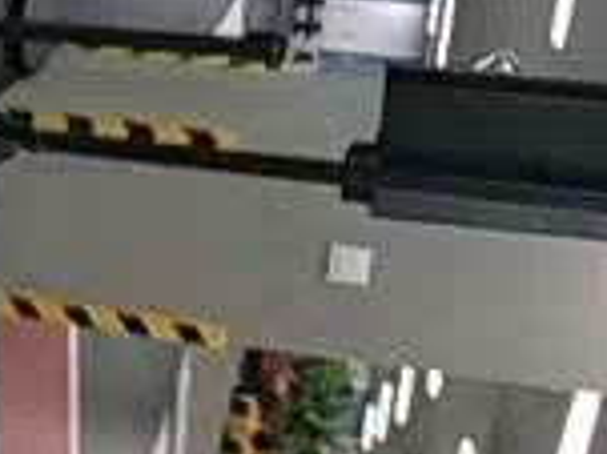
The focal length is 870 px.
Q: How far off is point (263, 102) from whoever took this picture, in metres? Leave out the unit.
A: 2.877
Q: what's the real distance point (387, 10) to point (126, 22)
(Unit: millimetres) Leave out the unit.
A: 8859
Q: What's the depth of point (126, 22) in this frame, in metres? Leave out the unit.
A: 4.228
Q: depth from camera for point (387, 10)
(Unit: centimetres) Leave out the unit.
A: 1256.8
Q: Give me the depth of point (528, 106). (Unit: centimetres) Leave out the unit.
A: 176.3
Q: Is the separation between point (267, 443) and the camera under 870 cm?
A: No.
